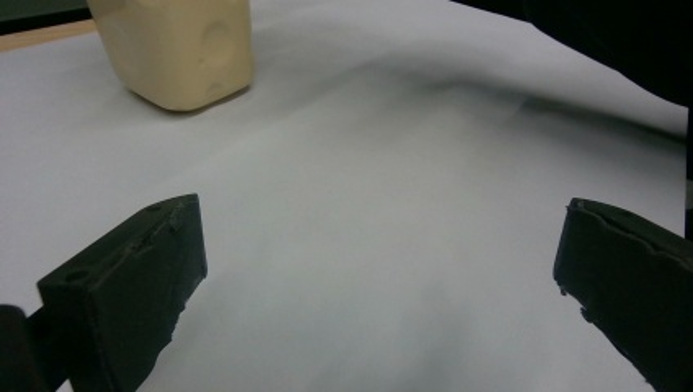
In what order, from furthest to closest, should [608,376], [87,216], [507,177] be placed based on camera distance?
[507,177], [87,216], [608,376]

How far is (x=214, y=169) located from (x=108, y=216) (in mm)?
62

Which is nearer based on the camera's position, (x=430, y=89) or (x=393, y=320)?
(x=393, y=320)

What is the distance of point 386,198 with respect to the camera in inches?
8.46

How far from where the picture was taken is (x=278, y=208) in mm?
201

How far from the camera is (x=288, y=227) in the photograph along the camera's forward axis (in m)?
0.19

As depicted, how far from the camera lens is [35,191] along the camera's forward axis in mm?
193

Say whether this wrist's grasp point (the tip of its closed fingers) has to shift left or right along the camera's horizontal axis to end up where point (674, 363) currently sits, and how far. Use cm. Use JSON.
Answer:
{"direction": "right", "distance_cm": 4.8}

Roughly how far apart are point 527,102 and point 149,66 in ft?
1.01

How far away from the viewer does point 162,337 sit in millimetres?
70

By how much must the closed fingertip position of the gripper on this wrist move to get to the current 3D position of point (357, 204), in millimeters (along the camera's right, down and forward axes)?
(-4, 3, 97)

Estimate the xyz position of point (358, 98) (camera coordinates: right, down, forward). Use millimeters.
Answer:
(10, -82, 299)

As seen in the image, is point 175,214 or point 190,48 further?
point 190,48

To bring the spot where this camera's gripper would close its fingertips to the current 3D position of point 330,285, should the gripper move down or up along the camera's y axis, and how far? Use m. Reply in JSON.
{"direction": "down", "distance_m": 0.040}

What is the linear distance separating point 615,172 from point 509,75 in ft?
0.50

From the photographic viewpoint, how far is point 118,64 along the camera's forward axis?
0.25 metres

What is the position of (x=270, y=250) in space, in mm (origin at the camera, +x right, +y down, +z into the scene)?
(-39, 28, 180)

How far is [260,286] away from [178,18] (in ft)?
0.55

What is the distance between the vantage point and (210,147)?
23.5 centimetres

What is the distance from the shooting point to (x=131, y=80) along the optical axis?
0.25 meters

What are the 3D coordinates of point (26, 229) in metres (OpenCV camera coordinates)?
(-0.159, 0.016, 0.175)

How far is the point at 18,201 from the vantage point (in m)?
0.19

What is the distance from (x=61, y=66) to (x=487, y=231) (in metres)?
0.36

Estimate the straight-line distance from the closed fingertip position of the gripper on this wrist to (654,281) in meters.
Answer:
0.07

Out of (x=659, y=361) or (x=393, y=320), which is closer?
(x=659, y=361)

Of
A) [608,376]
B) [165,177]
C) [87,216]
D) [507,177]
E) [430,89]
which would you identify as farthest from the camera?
[430,89]

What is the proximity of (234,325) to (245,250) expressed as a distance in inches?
1.56
